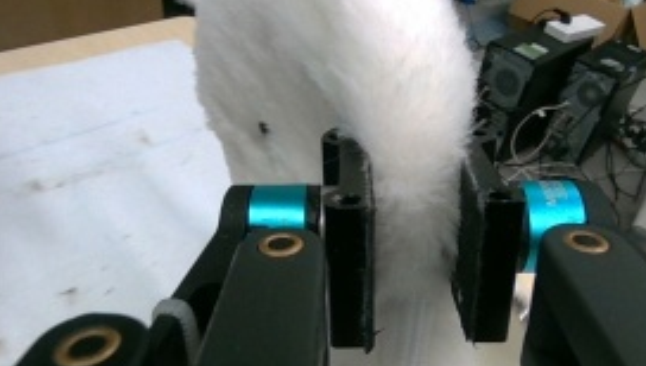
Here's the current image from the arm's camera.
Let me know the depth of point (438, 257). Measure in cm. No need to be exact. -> 11
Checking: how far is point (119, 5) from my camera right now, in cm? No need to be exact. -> 177
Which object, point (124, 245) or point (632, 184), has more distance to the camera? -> point (632, 184)
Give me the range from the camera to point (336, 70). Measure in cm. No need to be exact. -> 11
